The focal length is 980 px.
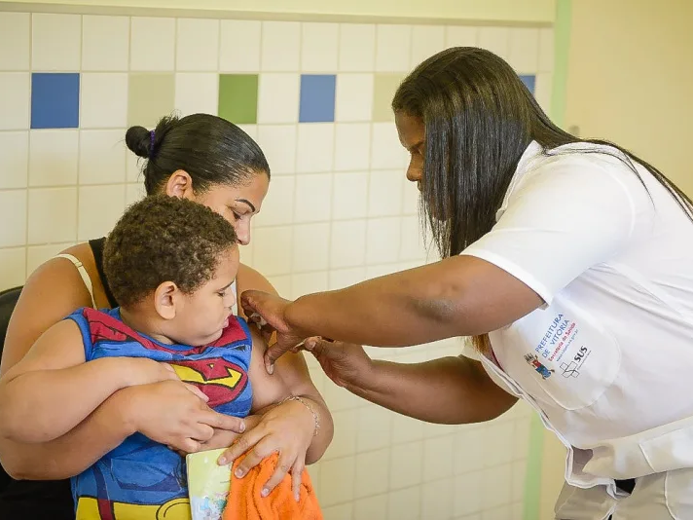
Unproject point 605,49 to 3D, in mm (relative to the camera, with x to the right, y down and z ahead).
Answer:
(874, -710, 3294)

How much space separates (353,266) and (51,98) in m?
1.02

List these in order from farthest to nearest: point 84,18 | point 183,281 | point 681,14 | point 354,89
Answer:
point 681,14 > point 354,89 > point 84,18 > point 183,281

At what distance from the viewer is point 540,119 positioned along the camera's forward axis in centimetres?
176

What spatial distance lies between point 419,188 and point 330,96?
107cm

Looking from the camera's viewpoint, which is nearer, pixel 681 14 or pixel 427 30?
pixel 427 30

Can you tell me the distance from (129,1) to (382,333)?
4.07ft

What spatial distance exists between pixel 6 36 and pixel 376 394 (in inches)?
44.9

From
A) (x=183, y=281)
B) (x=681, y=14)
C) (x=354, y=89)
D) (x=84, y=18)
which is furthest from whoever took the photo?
(x=681, y=14)

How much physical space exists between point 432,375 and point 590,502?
42 cm

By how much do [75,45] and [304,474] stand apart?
3.85 feet

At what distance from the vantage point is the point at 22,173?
2285 millimetres

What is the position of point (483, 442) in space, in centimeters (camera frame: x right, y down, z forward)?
(46, 62, 332)

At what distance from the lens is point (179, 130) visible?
6.40 feet

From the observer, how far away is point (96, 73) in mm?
2322

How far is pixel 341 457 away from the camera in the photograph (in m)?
3.01

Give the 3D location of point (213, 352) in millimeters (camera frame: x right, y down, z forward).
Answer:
(-226, 158, 1668)

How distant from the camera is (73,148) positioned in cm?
234

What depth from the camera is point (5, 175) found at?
89.1 inches

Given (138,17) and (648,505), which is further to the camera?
(138,17)

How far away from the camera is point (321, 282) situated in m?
2.84

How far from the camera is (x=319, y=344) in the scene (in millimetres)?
1930
